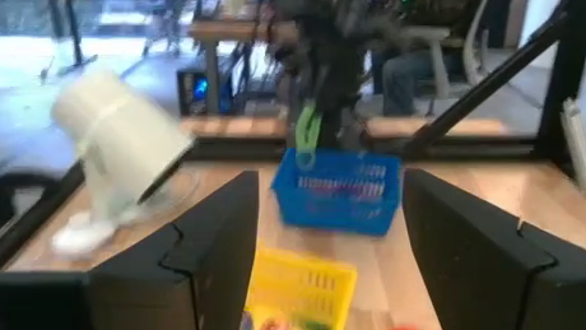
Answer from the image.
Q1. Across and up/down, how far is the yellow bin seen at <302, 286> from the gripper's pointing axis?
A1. Left: 0.7 centimetres; down: 21.1 centimetres.

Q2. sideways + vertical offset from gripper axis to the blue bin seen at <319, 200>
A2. Right: 1.3 centimetres; down: 19.8 centimetres.

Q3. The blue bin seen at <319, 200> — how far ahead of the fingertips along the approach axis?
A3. About 31.8 centimetres.

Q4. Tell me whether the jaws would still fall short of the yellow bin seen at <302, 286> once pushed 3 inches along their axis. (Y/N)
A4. Y.

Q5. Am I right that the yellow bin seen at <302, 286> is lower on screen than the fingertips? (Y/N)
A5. Y.

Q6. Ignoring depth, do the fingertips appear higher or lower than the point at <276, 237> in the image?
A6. Higher.

